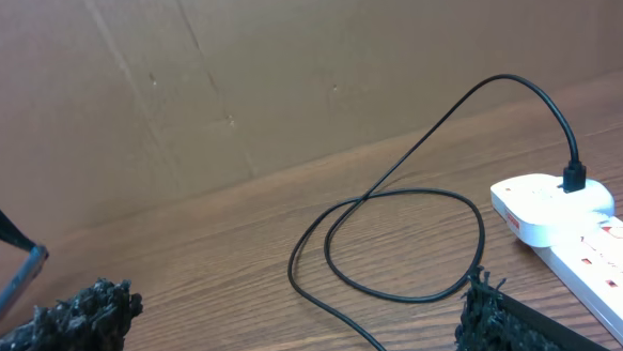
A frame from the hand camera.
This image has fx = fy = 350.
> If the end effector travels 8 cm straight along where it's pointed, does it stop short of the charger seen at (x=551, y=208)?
yes
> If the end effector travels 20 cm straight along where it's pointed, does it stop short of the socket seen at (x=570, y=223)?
no
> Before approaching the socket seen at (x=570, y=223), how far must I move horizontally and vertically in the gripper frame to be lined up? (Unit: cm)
right 21.1 cm, down 7.6 cm
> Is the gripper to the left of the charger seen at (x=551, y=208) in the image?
yes
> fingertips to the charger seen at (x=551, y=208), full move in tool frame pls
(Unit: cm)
right 20.3 cm, down 7.0 cm, forward 17.0 cm
